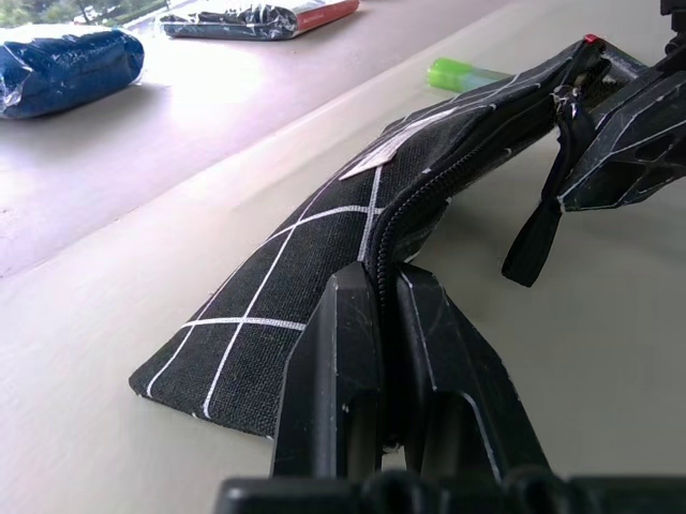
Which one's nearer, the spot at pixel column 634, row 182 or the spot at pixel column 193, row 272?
The spot at pixel column 634, row 182
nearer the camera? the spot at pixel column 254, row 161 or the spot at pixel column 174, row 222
The spot at pixel column 174, row 222
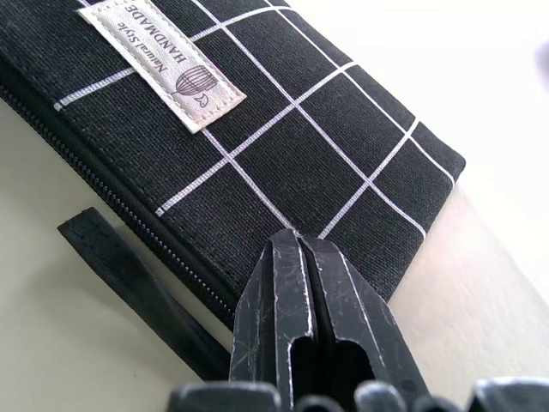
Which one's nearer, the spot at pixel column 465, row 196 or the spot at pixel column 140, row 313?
The spot at pixel column 140, row 313
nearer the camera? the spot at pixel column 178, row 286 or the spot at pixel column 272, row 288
The spot at pixel column 272, row 288
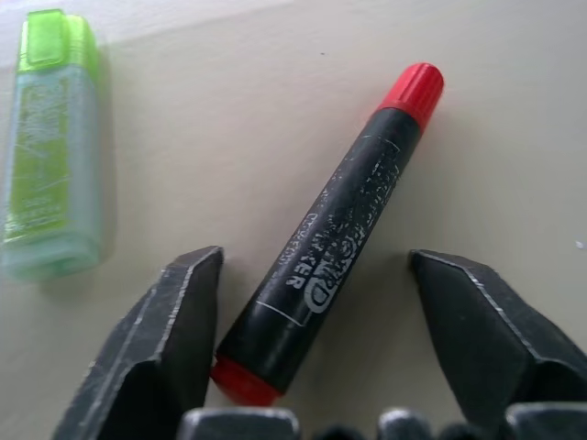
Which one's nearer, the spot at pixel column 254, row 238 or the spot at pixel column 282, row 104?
The spot at pixel column 254, row 238
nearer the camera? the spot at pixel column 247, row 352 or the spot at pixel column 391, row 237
The spot at pixel column 247, row 352
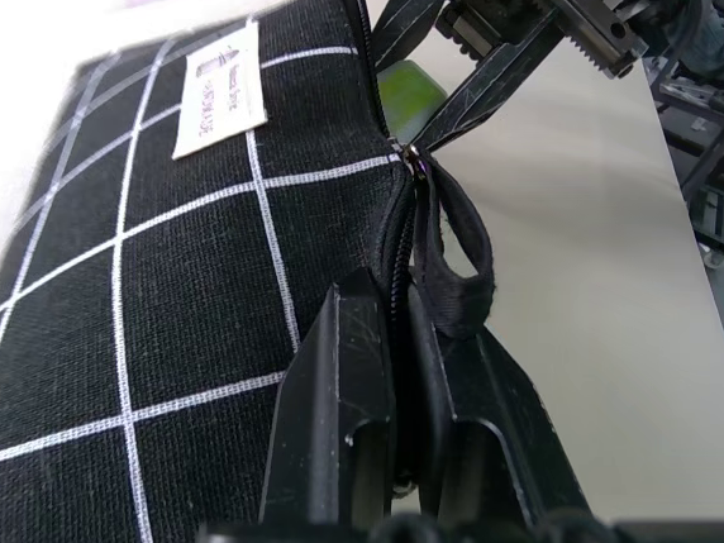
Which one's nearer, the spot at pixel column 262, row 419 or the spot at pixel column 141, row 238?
The spot at pixel column 262, row 419
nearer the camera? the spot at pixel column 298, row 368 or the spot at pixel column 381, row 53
The spot at pixel column 298, row 368
